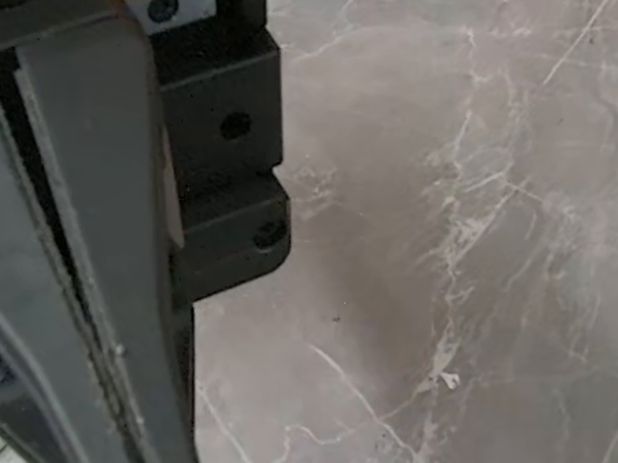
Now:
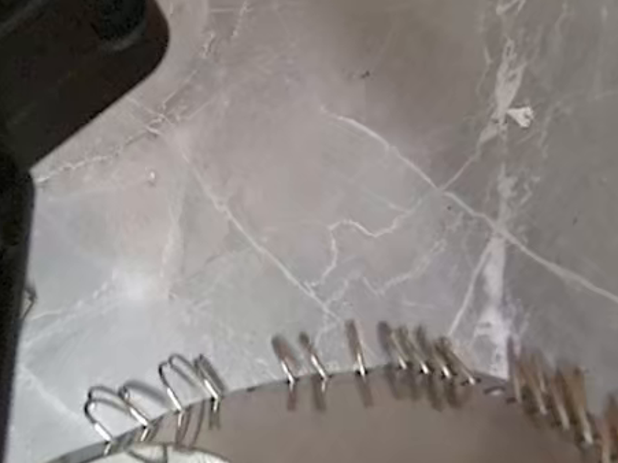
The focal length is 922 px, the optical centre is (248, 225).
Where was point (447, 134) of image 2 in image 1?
[392, 379]
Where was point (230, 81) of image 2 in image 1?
[228, 296]
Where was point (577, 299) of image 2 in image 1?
out of view
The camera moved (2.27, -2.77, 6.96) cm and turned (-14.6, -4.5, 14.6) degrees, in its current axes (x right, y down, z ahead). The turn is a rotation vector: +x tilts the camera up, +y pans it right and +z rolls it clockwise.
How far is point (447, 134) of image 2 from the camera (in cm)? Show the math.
Same point in image 1: (392, 379)
Lens distortion: small, but non-square pixels can throw off triangulation
Estimated depth ≈ 27.7 cm
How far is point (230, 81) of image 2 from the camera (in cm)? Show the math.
Same point in image 1: (228, 296)
Lens distortion: small, but non-square pixels can throw off triangulation
Estimated depth ≈ 32.3 cm
